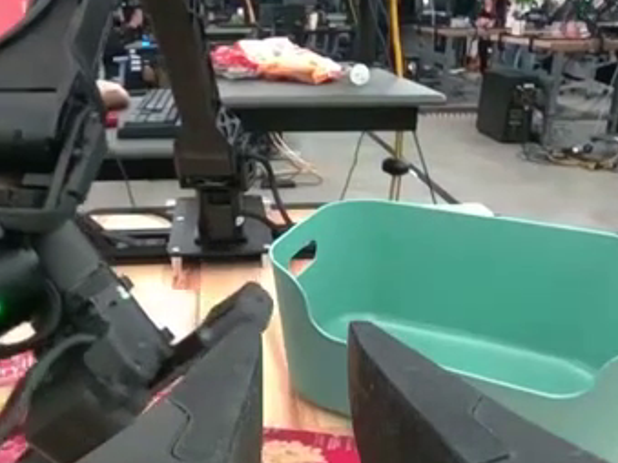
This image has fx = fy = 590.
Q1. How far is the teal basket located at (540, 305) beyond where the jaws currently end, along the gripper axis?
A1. 348 millimeters.

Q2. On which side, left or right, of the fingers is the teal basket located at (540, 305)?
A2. Right.

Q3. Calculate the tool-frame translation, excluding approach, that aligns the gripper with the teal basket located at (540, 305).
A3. Right by 230 millimeters and down by 167 millimeters.

